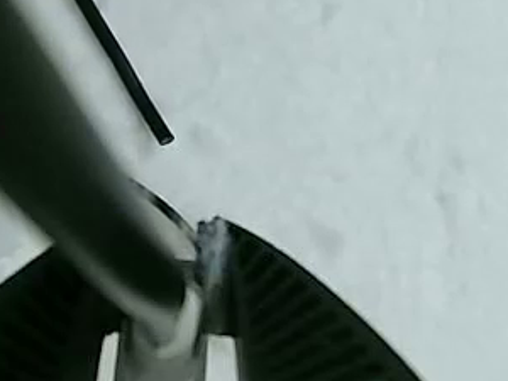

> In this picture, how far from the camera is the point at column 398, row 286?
25.9 centimetres.
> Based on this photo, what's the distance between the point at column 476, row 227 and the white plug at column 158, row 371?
17.4 centimetres.
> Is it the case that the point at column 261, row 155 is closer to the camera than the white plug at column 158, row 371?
Nope.
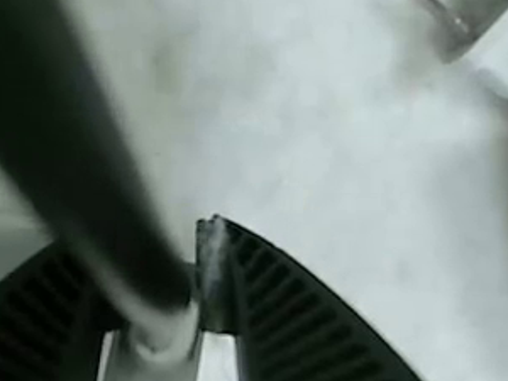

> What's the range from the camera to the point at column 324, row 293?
11.5 centimetres.
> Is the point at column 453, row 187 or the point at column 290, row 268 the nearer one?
The point at column 290, row 268.
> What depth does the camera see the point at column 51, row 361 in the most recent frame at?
10.0 centimetres.
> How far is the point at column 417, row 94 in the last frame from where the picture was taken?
15.1 centimetres.
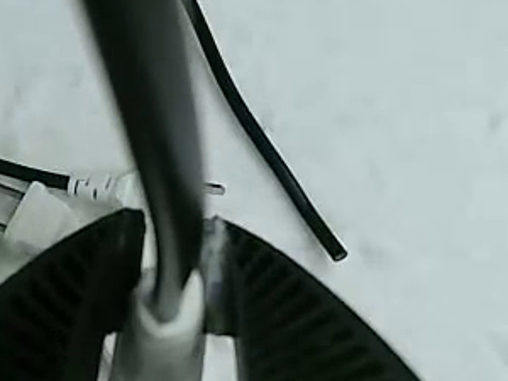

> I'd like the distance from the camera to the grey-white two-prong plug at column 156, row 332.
12.1 centimetres.
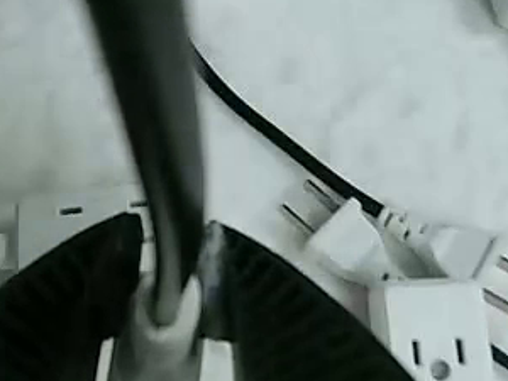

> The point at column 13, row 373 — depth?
9.6 centimetres.
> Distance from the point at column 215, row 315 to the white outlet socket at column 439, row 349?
11.4 centimetres.
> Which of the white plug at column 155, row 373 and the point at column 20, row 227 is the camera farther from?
The point at column 20, row 227.
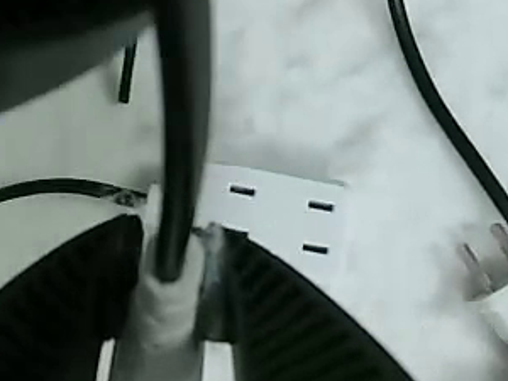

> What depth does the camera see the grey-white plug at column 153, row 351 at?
12.3 centimetres.
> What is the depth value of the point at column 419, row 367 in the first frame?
25.4 centimetres.
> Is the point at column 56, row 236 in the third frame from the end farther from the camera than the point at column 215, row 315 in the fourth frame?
Yep.
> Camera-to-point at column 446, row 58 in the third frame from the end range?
29.2 centimetres.
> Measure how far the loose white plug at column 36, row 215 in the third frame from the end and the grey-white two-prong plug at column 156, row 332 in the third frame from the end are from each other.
14.0 centimetres.
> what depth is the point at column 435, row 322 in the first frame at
25.9 centimetres.
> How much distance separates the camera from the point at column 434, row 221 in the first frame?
26.8 centimetres.
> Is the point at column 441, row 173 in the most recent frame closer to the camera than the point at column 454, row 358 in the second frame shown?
Nope.
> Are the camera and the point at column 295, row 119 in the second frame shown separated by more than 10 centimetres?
Yep.
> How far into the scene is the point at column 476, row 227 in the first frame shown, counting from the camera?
27.0 centimetres.
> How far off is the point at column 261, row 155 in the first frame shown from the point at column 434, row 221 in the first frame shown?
6.4 centimetres.
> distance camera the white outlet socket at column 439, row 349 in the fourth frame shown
21.9 centimetres.
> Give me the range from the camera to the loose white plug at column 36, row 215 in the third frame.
24.8 centimetres.
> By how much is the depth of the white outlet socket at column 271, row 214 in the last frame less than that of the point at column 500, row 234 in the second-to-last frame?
3.8 centimetres.
